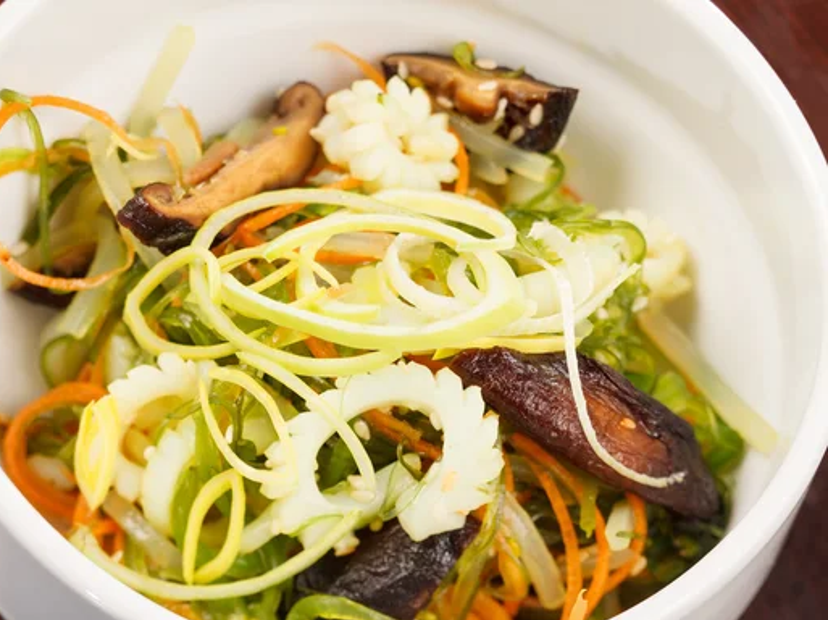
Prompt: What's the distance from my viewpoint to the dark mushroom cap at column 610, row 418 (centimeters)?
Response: 25.5

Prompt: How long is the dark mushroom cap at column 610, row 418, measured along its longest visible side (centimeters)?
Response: 4.2

